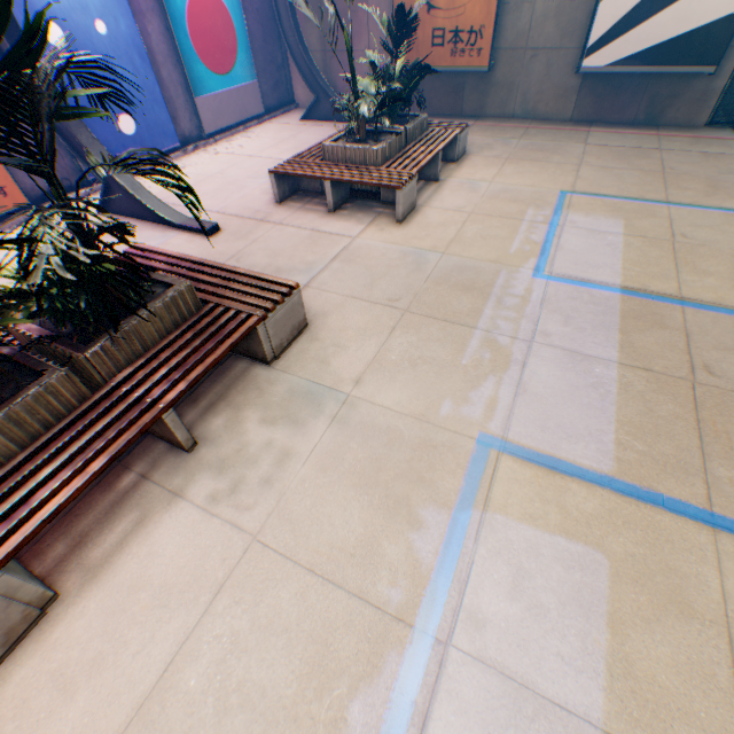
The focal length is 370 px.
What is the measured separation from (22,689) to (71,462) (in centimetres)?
132

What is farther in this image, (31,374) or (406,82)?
(406,82)

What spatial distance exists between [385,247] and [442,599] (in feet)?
15.6

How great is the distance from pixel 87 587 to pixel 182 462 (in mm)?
1024

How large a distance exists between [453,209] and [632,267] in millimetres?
2986

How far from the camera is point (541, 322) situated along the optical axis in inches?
169

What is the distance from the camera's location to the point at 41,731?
6.81 feet

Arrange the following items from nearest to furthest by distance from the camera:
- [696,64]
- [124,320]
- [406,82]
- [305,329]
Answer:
[124,320]
[305,329]
[406,82]
[696,64]

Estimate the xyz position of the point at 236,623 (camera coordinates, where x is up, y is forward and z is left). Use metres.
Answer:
(-1.66, 2.38, 0.85)

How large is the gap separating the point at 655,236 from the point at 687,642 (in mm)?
5468

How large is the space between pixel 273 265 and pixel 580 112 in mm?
9811

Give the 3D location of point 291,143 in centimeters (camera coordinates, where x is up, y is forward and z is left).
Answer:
(608, 1001, 205)

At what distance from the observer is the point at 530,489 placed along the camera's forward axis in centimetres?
290

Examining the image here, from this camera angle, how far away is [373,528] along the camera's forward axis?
109 inches

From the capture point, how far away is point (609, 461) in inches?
119

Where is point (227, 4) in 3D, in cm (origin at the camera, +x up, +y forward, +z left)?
(947, 957, 363)

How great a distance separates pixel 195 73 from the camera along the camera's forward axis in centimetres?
934

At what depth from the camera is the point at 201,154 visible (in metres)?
9.79

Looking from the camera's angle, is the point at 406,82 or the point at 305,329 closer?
the point at 305,329

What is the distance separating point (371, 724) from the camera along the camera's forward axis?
2.02m

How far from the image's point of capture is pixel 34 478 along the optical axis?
2.50 metres

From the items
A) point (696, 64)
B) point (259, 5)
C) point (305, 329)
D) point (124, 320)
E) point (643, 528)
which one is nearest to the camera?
point (643, 528)

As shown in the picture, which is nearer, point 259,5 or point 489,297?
point 489,297
